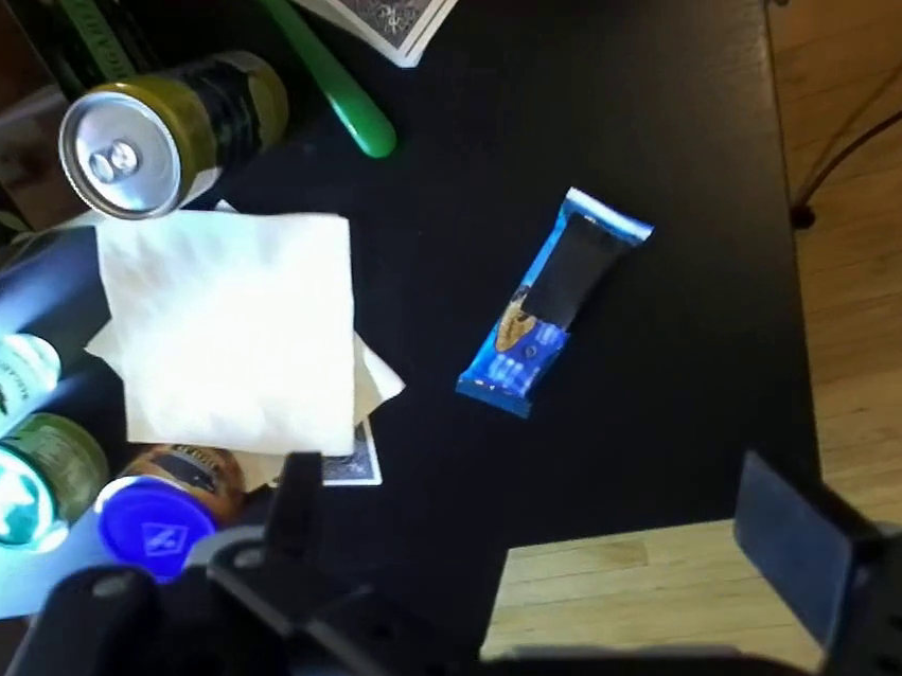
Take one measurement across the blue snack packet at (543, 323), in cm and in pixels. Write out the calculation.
Physical size: about 14.4 cm
Edges: (494, 407), (612, 207)
Apparent size = sqrt((612 - 494)^2 + (407 - 207)^2) = 232 px
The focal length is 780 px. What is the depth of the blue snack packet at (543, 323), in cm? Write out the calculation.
Distance = focal length * physical size / apparent size = 780 * 14.4 / 232 = 48.4 cm
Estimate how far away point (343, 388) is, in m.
0.52
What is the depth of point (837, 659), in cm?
8.6
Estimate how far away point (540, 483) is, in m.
0.54
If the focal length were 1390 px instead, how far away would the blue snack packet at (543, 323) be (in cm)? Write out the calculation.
Distance = focal length * physical size / apparent size = 1390 * 14.4 / 232 = 86.3 cm
